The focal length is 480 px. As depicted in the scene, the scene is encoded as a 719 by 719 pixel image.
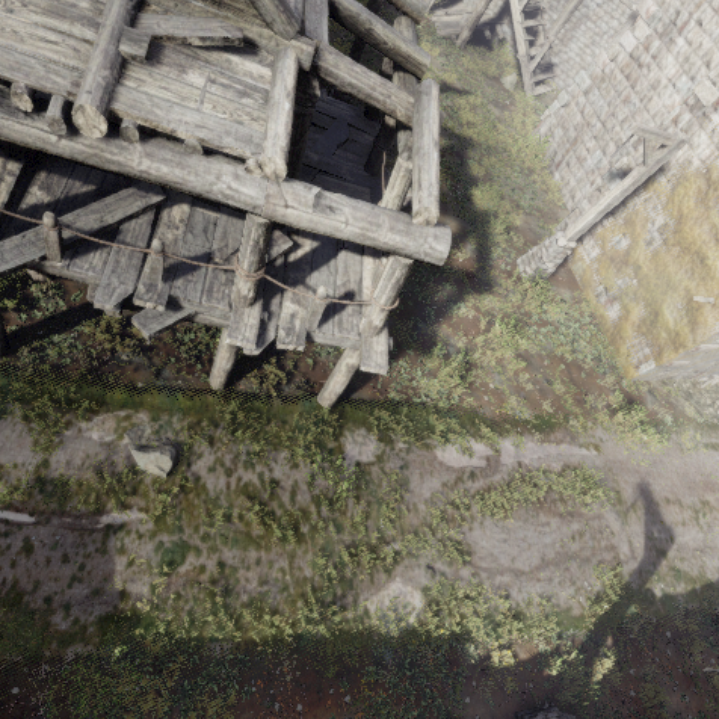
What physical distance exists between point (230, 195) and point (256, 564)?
642cm

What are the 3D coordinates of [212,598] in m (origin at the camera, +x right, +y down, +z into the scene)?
(-2.61, 4.22, 8.14)

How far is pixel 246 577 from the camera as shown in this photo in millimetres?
8539

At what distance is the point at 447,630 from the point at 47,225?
10068 millimetres

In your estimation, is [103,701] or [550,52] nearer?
[103,701]

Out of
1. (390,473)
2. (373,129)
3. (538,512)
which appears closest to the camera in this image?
(390,473)

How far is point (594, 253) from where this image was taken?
16.3 metres

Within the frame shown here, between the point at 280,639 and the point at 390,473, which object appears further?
the point at 390,473

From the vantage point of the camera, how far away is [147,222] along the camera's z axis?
8.24m

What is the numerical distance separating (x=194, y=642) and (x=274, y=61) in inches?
364

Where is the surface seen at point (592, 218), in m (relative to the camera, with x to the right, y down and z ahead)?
(6.49, -3.93, 14.43)

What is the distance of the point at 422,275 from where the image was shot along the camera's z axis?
1470 centimetres

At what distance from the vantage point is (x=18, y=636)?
6865mm

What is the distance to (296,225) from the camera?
706cm

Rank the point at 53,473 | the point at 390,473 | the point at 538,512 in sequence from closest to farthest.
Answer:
the point at 53,473
the point at 390,473
the point at 538,512

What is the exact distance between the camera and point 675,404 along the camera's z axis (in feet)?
50.3

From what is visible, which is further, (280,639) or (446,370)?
(446,370)

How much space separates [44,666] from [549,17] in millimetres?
28696

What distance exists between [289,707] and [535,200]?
57.9 feet

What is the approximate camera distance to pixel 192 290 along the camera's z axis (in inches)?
318

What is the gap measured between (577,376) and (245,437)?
388 inches

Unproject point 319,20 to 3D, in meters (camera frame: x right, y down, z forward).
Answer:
(-0.68, -5.41, 7.93)

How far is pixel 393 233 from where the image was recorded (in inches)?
290
